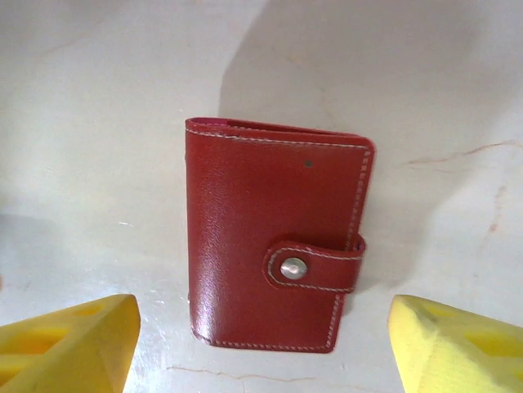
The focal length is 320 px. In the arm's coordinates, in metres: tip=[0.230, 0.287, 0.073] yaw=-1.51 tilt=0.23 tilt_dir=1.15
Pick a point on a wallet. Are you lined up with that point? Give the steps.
Wallet: pixel (276, 192)
Going straight down, the gripper lands at: (283, 250)
Error right in the picture ≈ -0.004 m
Error up in the picture ≈ 0.023 m
Picture right, in the arm's axes = (cos(yaw), sin(yaw)) = (cos(-1.51), sin(-1.51)) = (0.061, -0.998)
Picture up, in the arm's axes = (-sin(yaw), cos(yaw)) = (0.998, 0.061)
Move = error right × picture right + error up × picture up = -0.004 × (0.061, -0.998) + 0.023 × (0.998, 0.061) = (0.023, 0.005) m
Goal = tip + move = (0.230, 0.287) + (0.023, 0.005) = (0.253, 0.292) m
Distance to move = √(0.023² + 0.005²) = 0.024 m
Lined up (within 0.02 m)? 0.024 ≥ 0.02, so no
